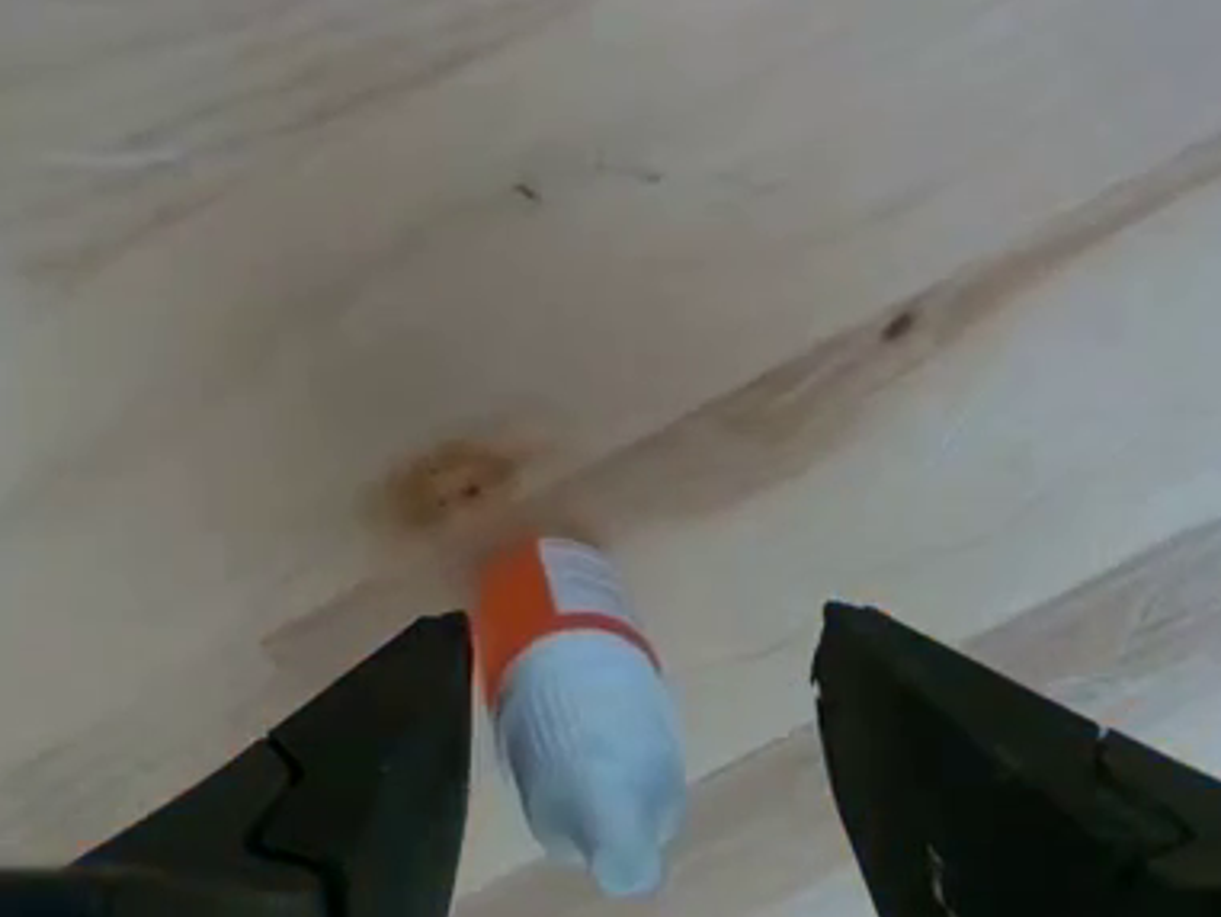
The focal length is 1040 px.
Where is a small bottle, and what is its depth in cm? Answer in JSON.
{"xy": [575, 729], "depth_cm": 9.3}
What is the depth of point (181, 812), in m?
0.06
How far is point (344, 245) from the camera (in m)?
0.11
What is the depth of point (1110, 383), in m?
0.12
